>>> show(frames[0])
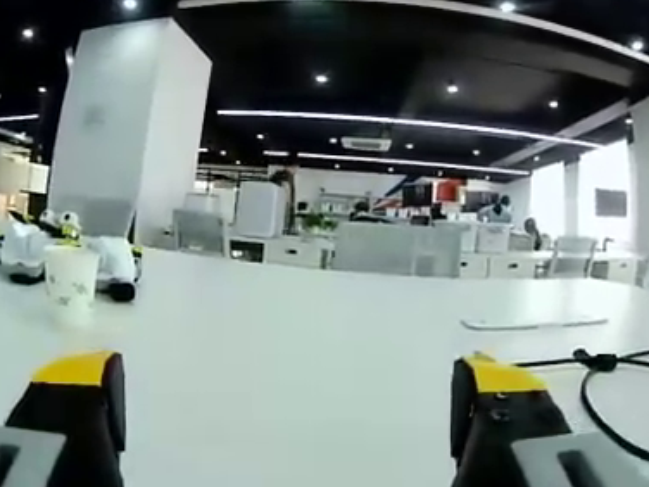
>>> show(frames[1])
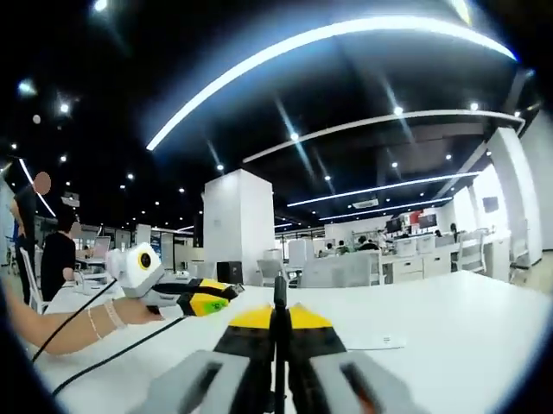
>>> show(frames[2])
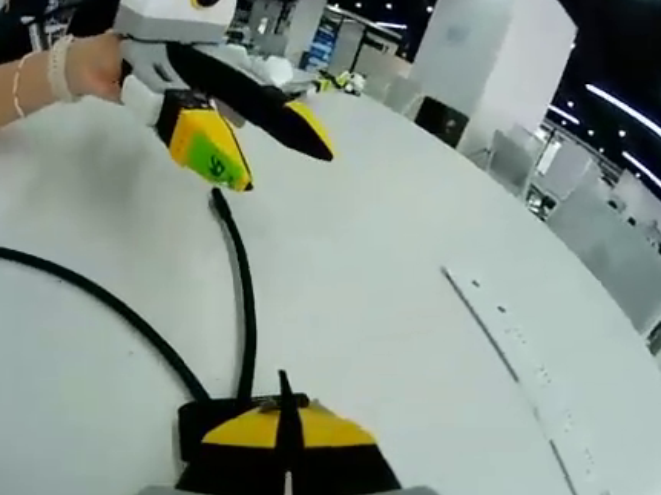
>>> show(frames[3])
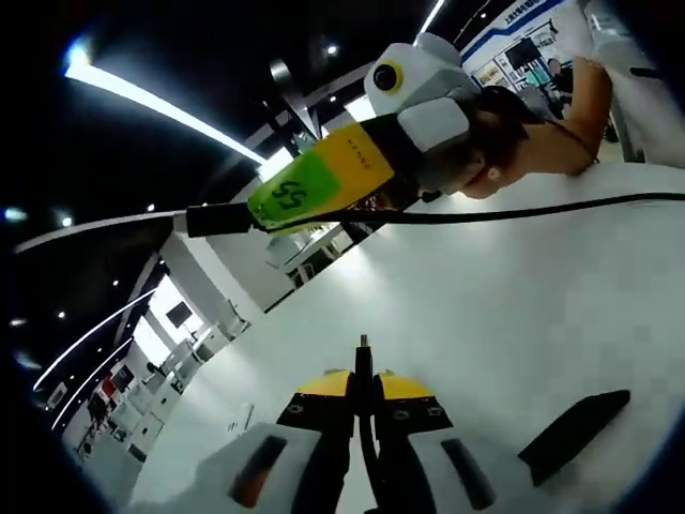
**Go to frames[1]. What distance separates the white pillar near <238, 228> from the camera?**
9.9 ft

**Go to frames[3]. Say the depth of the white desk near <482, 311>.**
0.5 ft

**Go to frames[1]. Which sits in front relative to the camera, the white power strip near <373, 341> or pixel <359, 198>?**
The white power strip near <373, 341>

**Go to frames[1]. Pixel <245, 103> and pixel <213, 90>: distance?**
2.8 ft

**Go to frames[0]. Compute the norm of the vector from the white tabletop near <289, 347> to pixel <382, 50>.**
12.8 ft

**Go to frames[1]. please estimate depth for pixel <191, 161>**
10.9 ft

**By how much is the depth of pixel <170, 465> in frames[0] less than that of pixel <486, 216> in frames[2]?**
1.1 ft

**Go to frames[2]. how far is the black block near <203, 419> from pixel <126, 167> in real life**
0.7 ft

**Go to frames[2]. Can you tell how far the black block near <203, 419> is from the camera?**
0.3 ft

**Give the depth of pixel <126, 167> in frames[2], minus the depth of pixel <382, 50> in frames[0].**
-11.0 ft

